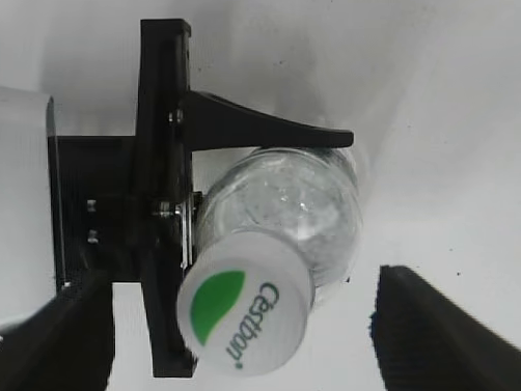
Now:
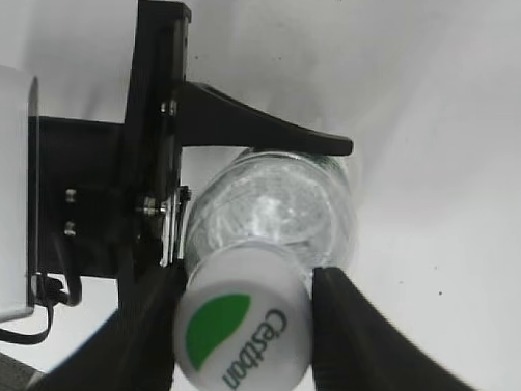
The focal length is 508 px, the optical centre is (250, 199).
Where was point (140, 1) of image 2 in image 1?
[142, 21]
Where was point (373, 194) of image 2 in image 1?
[380, 185]
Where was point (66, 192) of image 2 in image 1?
[87, 202]
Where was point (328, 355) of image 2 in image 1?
on the gripper
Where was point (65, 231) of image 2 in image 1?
[89, 239]
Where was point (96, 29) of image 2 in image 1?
[104, 51]
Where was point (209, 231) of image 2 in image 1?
[220, 228]
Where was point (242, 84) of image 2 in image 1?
[246, 90]
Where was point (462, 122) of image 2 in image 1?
[461, 109]
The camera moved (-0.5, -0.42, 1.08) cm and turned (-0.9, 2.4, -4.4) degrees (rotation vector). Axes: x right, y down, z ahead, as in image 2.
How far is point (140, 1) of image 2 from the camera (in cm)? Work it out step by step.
Same point in image 1: (142, 21)
Lens distortion: small
With the camera's turn undone = (142, 21) rotated by (0.9, -2.4, 4.4) degrees = (133, 2)
Disparity in x = 133 − 140 = -7 px, too small to triangulate
Depth ≈ 19.6 cm
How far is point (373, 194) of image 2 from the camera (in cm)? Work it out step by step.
Same point in image 1: (380, 185)
Lens distortion: small
With the camera's turn undone = (380, 185) rotated by (0.9, -2.4, 4.4) degrees = (359, 186)
Disparity in x = 359 − 373 = -14 px
Pixels from centre = 359 − 250 = 109 px
Depth = (focal length × move right − pixels from centre × move ahead) / disparity = (508 × (-0.5) − 109 × 1.08) / (-14) = (-254 − 117.72) / (-14) = -371.72 / (-14) = 26.6 cm
